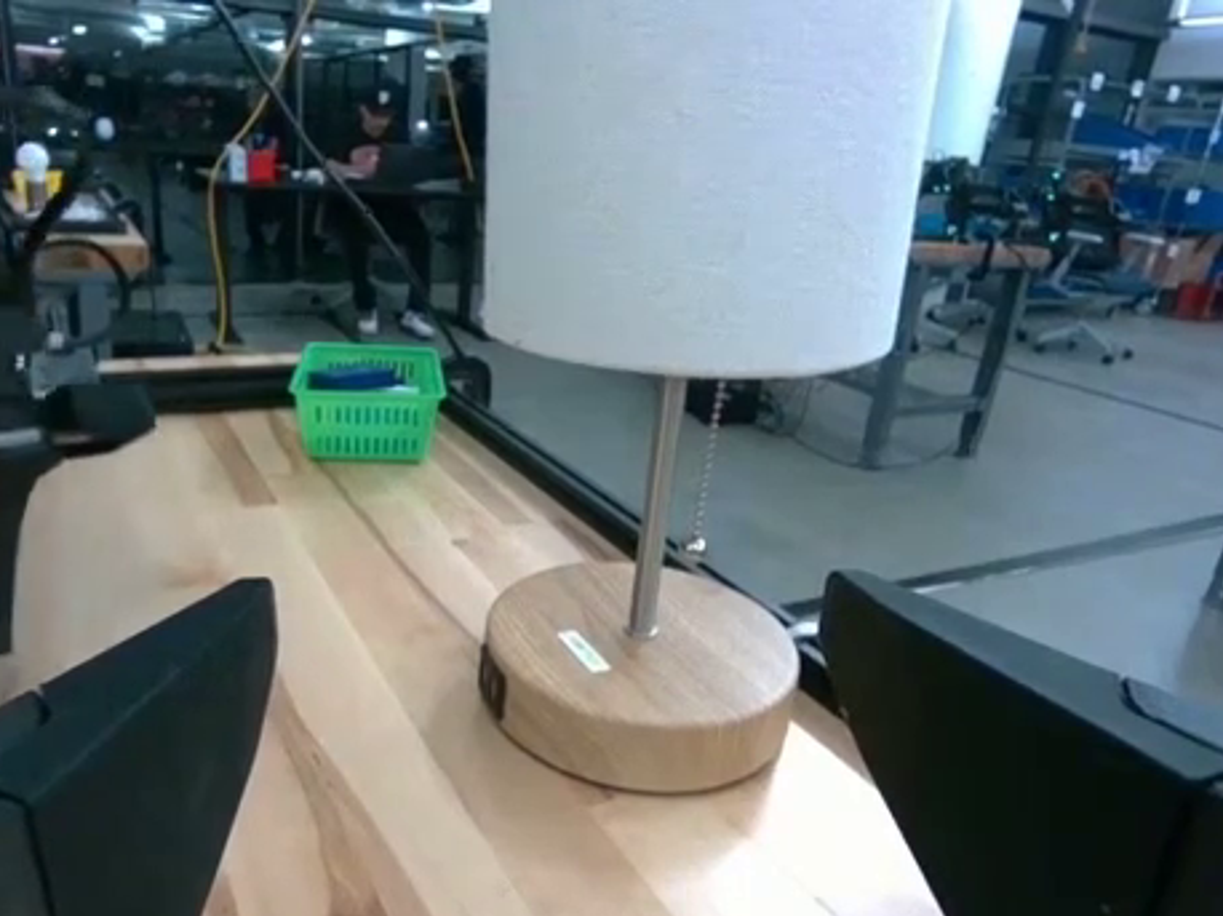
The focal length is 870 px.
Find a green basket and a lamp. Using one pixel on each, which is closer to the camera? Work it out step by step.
Green basket: pixel (367, 425), depth ~ 64.2 cm
Lamp: pixel (711, 129), depth ~ 25.1 cm
Compare the depths: 25.1 < 64.2
Closer to the camera: lamp
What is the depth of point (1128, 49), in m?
4.529
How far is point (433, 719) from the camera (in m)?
0.377
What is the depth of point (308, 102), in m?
4.227
